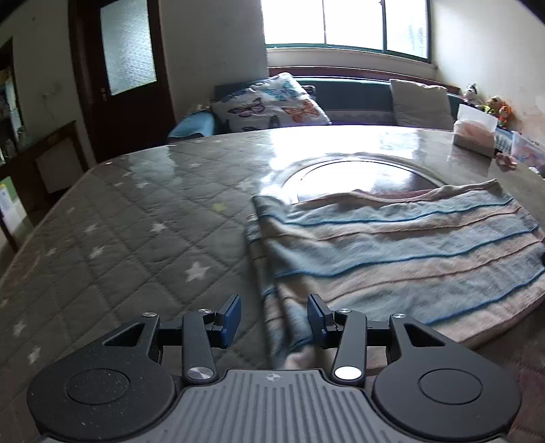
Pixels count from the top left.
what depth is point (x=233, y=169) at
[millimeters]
394
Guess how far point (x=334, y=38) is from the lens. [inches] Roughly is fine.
80
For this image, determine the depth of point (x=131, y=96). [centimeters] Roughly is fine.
170
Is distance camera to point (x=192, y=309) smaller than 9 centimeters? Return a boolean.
false
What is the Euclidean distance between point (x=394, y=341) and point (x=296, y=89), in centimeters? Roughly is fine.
173
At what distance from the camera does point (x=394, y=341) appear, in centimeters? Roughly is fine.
7
